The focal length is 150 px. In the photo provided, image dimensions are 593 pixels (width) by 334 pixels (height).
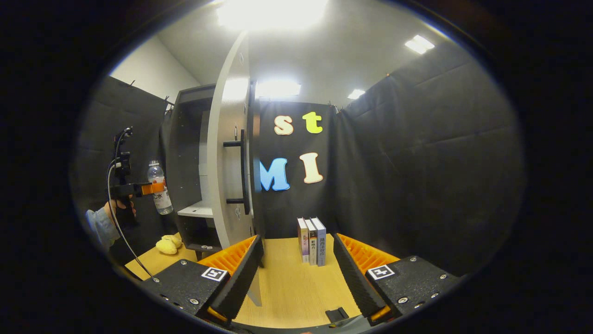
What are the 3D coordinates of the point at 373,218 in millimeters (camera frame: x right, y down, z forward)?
(525, 379, 893)

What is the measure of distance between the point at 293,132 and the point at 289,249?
111.1 cm

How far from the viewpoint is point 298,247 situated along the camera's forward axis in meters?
0.834

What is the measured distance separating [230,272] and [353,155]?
1226mm

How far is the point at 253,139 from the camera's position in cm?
53.6

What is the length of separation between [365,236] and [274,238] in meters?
0.757

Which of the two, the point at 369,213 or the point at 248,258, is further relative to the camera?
the point at 369,213

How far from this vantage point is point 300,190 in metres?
1.268

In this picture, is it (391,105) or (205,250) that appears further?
(391,105)

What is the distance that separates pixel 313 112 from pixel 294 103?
22.7 centimetres

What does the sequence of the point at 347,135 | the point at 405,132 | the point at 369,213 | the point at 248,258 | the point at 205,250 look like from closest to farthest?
the point at 248,258 → the point at 205,250 → the point at 405,132 → the point at 369,213 → the point at 347,135

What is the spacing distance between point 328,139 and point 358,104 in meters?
0.491

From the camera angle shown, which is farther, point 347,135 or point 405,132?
point 347,135

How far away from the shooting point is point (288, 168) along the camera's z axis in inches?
50.97

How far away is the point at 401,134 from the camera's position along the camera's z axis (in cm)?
67.4

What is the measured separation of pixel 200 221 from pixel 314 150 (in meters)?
1.128

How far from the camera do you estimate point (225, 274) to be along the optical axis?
0.062 m

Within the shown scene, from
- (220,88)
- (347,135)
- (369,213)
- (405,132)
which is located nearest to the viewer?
(220,88)

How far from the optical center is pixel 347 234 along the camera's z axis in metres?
1.103

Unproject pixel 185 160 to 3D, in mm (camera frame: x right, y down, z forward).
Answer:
(-566, -56, 599)

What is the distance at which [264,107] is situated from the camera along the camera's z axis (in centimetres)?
137.3

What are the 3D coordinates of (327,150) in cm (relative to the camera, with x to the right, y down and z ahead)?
(28.1, -21.8, 137.4)

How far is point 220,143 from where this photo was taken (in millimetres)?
190
